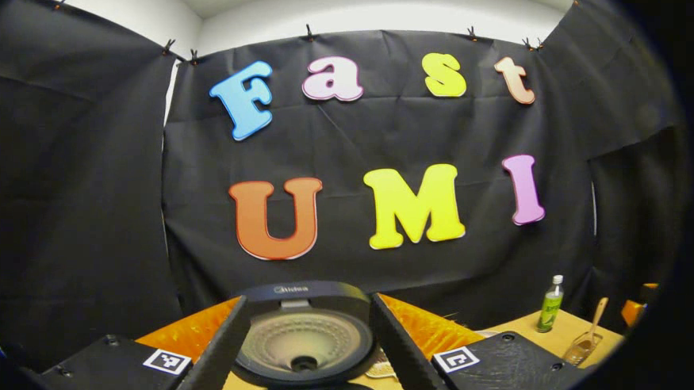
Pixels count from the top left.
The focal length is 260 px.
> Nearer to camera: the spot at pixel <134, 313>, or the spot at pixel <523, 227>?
spot at pixel <134, 313>
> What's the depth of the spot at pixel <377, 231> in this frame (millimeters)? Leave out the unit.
767
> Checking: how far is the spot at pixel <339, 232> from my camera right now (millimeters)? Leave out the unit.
760
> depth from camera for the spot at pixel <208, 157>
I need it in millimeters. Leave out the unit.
778
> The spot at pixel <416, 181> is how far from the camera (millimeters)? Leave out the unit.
801
